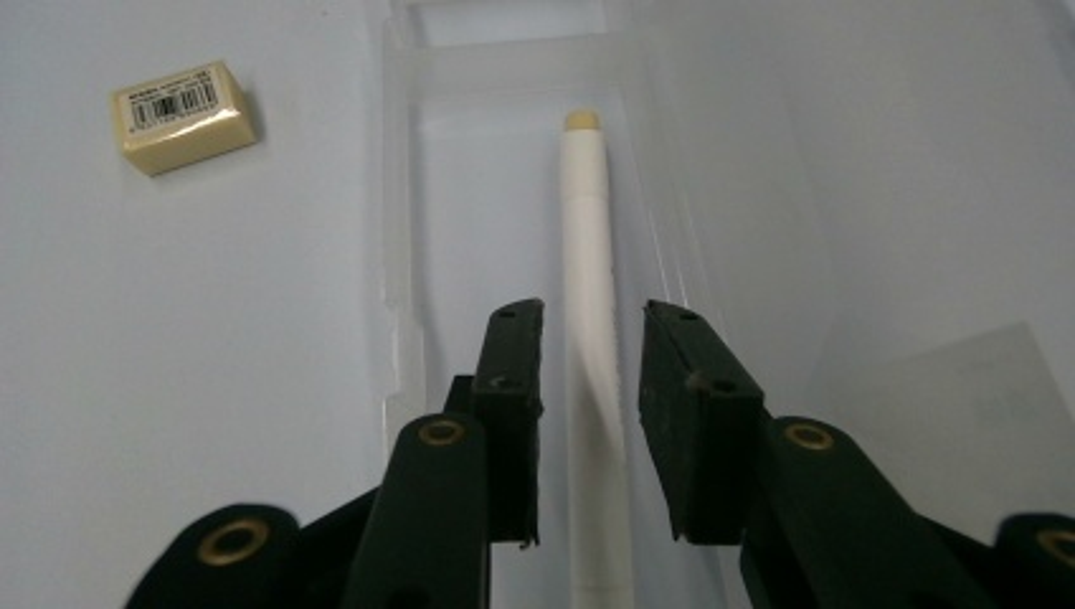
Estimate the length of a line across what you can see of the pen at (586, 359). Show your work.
Actual span: about 1.1 cm
Edge pixels: (569, 360), (617, 358)
Apparent span = sqrt((617 - 569)^2 + (360 - 358)^2) = 48 px
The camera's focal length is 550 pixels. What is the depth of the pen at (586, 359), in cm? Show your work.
Depth = focal length * actual span / apparent span = 550 * 1.1 / 48 = 12.6 cm
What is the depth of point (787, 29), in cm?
18.1
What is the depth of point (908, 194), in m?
0.158
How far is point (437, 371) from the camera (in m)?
0.139
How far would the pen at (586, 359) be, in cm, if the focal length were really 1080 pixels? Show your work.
Depth = focal length * actual span / apparent span = 1080 * 1.1 / 48 = 24.8 cm
